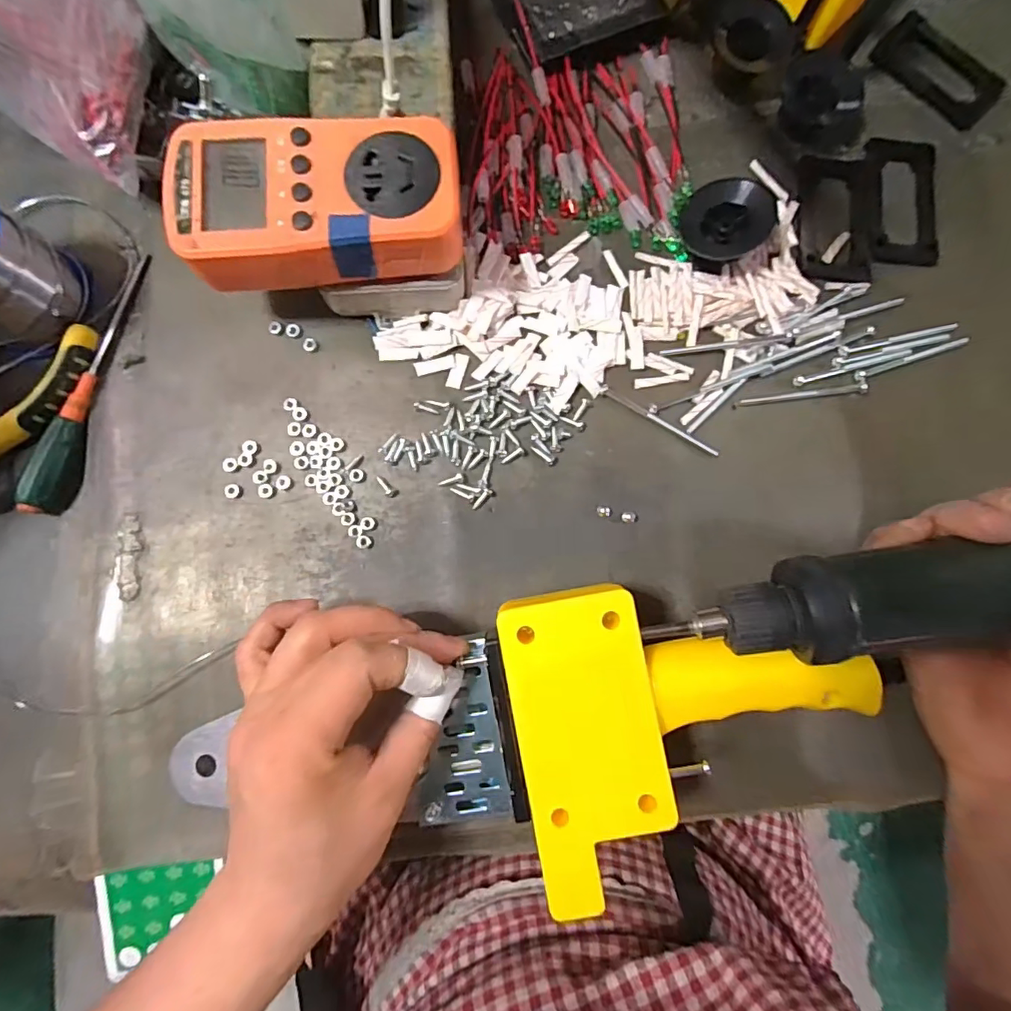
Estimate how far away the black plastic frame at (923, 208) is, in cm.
31.0
